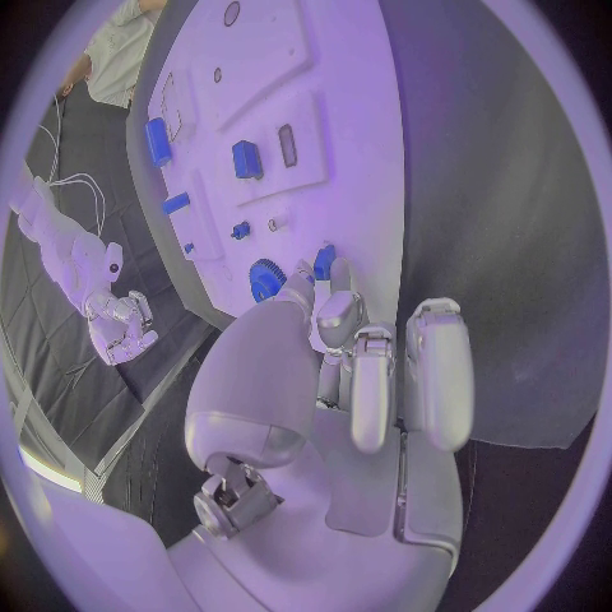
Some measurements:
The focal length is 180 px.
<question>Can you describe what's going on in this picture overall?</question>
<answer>A pale robotic hand reaches over a light-coloured table where several blue parts lie on and around flat boards. A second robot hand hangs at the left against dark, quilted-looking material. Part of a person in a light shirt shows at the top left.</answer>
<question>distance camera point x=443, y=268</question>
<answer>10.2 cm</answer>
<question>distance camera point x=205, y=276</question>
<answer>31.8 cm</answer>
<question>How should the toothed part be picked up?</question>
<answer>Grip it gently by its rim</answer>
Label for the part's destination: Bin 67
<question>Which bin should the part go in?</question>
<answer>Bin 67</answer>
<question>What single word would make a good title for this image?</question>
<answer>Robotics</answer>
